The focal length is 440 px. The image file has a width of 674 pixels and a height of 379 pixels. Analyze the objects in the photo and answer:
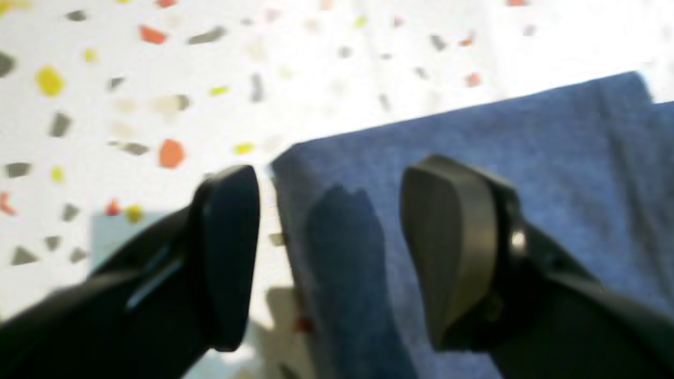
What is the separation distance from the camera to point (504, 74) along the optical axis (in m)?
0.220

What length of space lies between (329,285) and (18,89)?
0.159 metres

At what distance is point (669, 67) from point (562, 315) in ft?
0.751

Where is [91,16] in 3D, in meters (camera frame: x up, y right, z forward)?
(0.078, -0.112, 0.210)

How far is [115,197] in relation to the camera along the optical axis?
18.7 centimetres

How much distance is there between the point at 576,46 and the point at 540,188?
0.087 m

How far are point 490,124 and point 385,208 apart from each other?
0.068 m

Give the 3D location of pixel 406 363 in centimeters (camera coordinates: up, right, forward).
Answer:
(-6.7, 2.7, 16.3)

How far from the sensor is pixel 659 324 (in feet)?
0.190

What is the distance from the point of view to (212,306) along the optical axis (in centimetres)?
8.7

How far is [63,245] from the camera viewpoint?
0.180 meters

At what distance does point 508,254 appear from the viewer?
7.9 cm

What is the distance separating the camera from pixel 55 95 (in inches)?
7.77

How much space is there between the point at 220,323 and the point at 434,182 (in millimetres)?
54

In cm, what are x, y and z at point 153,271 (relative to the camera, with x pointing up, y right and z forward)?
(-1.5, -3.2, 7.8)

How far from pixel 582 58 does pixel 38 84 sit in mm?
259

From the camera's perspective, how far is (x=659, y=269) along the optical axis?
184mm

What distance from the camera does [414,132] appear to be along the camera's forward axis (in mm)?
188
